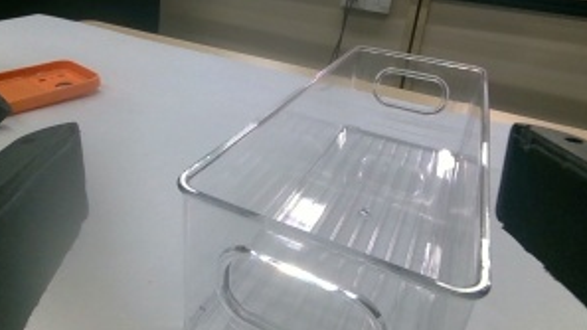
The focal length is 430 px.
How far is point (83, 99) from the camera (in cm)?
39.8
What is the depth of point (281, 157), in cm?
23.6
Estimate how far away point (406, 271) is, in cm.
11.3
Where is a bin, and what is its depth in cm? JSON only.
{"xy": [366, 198], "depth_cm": 28.0}
